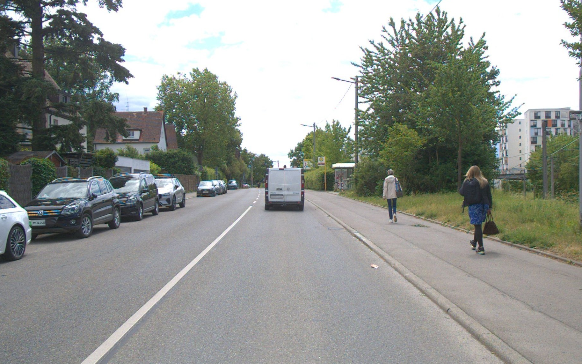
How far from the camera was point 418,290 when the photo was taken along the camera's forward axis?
7099 millimetres

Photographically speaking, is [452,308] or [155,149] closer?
[452,308]

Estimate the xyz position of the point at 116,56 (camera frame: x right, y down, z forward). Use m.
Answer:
(-9.85, -6.73, 29.16)

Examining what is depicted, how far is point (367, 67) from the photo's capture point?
1565 inches

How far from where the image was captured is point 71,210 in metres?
14.2

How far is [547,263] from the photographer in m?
8.74

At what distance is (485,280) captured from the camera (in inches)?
293

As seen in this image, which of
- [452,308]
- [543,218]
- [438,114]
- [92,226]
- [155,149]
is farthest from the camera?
[155,149]

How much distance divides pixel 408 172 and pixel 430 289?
27660 millimetres

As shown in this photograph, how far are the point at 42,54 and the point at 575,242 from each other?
97.5 feet

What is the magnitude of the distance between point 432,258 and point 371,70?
30757 mm

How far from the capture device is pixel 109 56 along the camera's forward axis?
29.0 m

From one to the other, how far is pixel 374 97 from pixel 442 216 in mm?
24922

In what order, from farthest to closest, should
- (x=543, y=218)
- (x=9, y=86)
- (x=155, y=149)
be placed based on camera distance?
(x=155, y=149) > (x=9, y=86) > (x=543, y=218)

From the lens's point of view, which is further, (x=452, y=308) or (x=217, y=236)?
(x=217, y=236)

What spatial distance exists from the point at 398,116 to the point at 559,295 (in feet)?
94.7

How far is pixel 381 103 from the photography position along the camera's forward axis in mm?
37270

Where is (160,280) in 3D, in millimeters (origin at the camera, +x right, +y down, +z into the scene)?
(-1951, 1398, 7715)

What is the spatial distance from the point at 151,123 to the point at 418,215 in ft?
221

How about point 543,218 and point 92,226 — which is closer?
point 543,218

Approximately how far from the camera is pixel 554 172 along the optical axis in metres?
68.4

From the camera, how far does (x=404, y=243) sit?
11.6 metres

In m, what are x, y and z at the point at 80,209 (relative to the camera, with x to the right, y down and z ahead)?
(-5.81, 0.71, 14.33)
